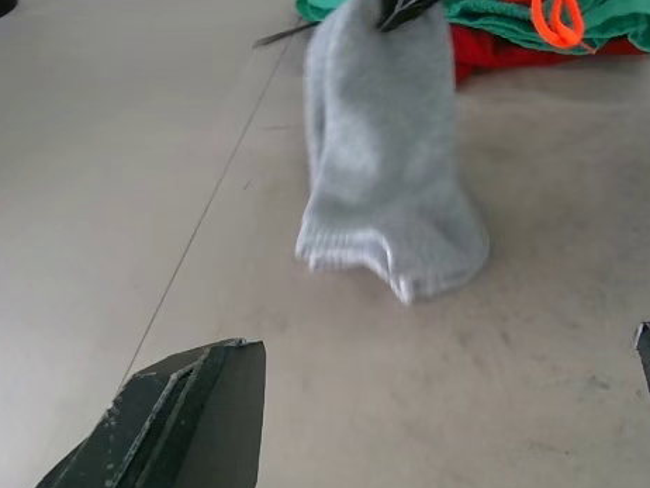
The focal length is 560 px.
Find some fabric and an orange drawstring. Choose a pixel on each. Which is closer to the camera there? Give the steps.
Fabric: at (390, 211), depth ≈ 27.3 cm
Orange drawstring: at (563, 35), depth ≈ 30.8 cm
Comparison: 27.3 < 30.8
Closer: fabric
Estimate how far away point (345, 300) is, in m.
0.272
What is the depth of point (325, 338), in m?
0.259
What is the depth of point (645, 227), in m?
0.277
